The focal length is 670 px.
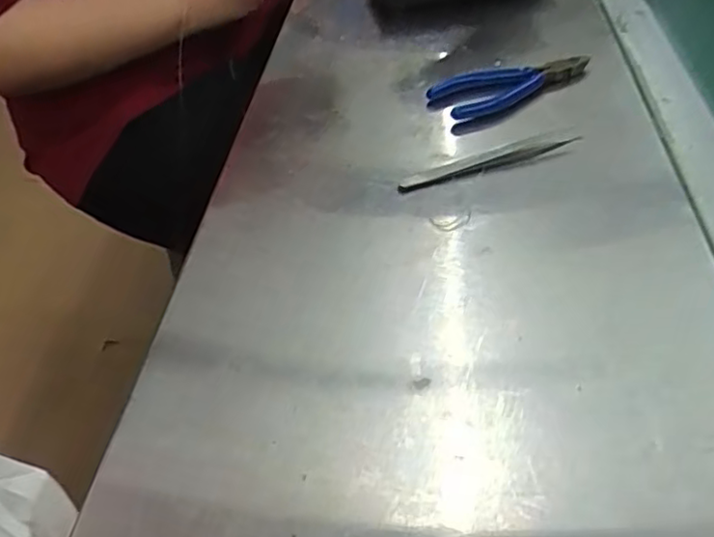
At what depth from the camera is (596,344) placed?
1.826 feet

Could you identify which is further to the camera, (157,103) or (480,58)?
(157,103)

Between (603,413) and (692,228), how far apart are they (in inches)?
7.87

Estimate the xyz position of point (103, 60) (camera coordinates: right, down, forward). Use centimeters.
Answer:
(-27.0, -22.2, 71.1)

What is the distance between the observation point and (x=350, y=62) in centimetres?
64.9

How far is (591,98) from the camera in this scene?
0.476 metres

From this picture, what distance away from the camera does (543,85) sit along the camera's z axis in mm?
500

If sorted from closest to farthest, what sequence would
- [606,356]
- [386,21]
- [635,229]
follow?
1. [635,229]
2. [606,356]
3. [386,21]

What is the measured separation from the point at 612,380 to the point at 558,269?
123mm

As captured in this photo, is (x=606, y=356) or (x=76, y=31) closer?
(x=606, y=356)

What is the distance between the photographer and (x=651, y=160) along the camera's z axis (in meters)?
0.430

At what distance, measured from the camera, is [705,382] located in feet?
1.773

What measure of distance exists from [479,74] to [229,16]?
332mm

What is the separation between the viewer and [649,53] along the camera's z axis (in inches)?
20.54

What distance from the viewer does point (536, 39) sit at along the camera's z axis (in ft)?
1.868

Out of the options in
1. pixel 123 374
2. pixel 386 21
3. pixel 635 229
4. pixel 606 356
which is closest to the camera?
pixel 635 229

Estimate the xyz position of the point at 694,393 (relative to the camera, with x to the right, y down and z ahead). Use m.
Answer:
(0.278, 0.103, 0.549)

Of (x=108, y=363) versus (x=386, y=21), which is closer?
(x=386, y=21)

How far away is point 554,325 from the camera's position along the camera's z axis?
560 mm

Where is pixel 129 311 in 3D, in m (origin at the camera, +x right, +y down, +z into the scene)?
(-0.457, 0.086, 1.339)

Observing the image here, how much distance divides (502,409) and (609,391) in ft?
1.030

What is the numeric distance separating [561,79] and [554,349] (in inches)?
8.75

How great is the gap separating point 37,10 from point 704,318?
0.668 meters
